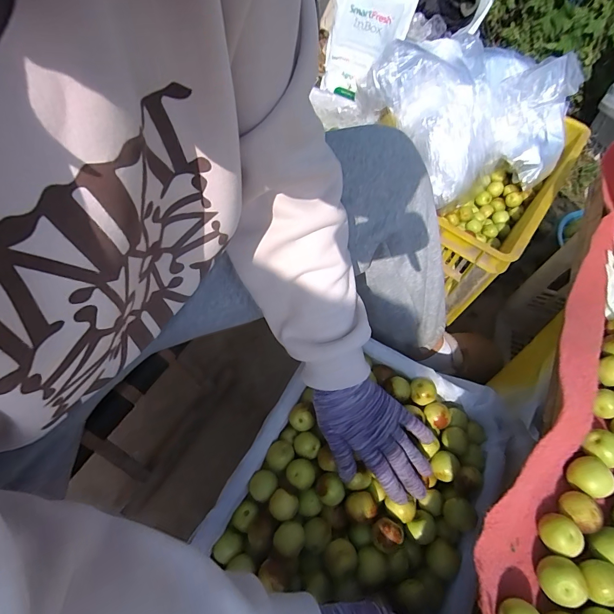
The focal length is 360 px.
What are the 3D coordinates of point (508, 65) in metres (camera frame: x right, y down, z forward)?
(0.436, -0.524, 0.778)

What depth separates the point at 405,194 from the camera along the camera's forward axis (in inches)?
17.28

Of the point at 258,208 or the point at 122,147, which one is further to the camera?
the point at 258,208

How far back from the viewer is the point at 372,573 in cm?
38.2

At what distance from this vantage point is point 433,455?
44.3 cm

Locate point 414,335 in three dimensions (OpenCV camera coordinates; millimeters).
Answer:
(176, 47, 585)

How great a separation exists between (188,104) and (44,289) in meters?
0.128

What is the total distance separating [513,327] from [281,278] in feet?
2.181

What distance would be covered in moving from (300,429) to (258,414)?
244mm

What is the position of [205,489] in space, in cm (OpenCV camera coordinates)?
(-16.9, 30.5, 60.1)

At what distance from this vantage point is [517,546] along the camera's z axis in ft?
0.995

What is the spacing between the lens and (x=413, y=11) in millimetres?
1178

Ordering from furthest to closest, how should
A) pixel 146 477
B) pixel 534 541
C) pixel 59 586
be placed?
pixel 146 477
pixel 534 541
pixel 59 586

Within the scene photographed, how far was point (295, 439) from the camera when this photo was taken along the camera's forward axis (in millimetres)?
462

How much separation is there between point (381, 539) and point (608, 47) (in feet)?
6.125

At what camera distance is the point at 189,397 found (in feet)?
2.222

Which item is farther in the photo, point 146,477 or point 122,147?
point 146,477

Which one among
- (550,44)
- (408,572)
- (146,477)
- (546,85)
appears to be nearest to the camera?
(408,572)

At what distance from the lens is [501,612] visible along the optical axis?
269 mm

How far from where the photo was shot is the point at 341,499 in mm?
416

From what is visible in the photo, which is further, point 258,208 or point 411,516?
point 411,516

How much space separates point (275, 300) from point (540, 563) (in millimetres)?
327

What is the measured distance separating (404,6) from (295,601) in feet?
5.033
